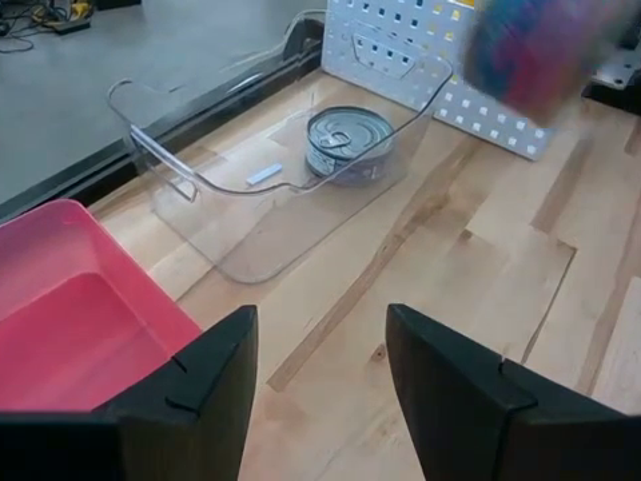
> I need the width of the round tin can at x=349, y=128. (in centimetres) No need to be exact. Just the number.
8
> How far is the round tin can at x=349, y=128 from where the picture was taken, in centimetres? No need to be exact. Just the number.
42
